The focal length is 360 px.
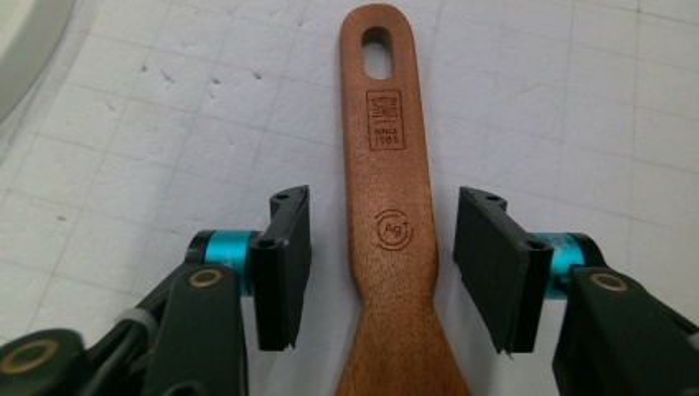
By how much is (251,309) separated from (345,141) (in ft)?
0.181

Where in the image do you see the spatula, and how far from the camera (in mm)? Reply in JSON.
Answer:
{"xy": [391, 165], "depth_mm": 106}

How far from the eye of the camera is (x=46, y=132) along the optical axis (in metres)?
0.116

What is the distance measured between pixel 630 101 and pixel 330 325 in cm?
12.7

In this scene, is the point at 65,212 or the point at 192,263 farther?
the point at 65,212

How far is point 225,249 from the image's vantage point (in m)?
0.073

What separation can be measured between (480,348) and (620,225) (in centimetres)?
6.0

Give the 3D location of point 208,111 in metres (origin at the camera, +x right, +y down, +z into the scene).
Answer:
(-0.047, -0.029, 0.119)

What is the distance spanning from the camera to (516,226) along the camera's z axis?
2.88 inches

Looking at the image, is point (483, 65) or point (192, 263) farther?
point (483, 65)

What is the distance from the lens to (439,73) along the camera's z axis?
124 millimetres

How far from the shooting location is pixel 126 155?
0.115 metres

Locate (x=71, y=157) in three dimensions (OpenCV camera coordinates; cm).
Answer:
(-8.9, -1.3, 11.4)

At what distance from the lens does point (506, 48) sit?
0.127 m

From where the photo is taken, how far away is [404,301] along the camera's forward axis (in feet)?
0.317

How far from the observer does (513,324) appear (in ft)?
0.230

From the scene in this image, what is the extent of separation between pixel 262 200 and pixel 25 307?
7.4cm

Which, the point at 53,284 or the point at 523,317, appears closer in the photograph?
the point at 523,317
